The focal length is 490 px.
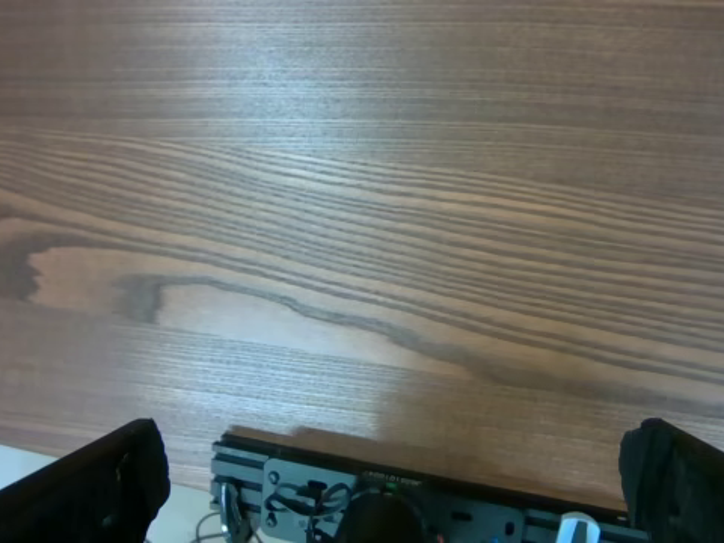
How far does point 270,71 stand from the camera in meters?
0.369

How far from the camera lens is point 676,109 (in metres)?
0.300

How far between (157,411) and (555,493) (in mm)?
335

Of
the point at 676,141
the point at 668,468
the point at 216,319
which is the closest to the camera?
the point at 668,468

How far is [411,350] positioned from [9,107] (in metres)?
0.391

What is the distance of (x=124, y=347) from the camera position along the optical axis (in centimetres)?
43.7

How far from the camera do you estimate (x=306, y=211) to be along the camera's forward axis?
376mm

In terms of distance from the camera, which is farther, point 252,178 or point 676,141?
point 252,178

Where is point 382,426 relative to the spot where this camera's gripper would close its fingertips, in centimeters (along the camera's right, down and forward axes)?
(0.9, 8.7, 28.8)

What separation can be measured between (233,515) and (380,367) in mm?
172

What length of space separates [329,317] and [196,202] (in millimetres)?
139

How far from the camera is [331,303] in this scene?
14.99 inches

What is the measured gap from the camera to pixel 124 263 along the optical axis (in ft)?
1.394

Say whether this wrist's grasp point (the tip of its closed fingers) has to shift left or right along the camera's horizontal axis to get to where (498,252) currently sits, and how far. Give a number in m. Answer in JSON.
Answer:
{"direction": "right", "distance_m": 0.090}

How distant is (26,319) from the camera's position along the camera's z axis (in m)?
0.460

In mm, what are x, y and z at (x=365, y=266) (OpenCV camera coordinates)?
(4, -4, 369)

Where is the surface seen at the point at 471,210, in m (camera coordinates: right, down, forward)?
(0.078, -0.043, 0.343)

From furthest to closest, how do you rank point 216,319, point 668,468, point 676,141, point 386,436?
point 216,319 > point 386,436 > point 676,141 > point 668,468

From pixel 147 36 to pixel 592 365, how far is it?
41.6cm

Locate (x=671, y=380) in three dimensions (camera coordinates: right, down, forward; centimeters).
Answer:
(21.6, 7.6, 32.2)

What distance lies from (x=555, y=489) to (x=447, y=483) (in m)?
0.081

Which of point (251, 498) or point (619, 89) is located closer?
point (619, 89)

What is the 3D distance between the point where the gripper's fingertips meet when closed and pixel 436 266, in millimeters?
267

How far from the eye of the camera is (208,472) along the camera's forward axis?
432 millimetres

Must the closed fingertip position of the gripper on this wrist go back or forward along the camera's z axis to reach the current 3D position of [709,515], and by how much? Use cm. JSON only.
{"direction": "back", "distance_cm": 2.5}

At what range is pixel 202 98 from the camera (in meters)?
0.386

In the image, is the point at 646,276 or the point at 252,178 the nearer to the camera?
the point at 646,276
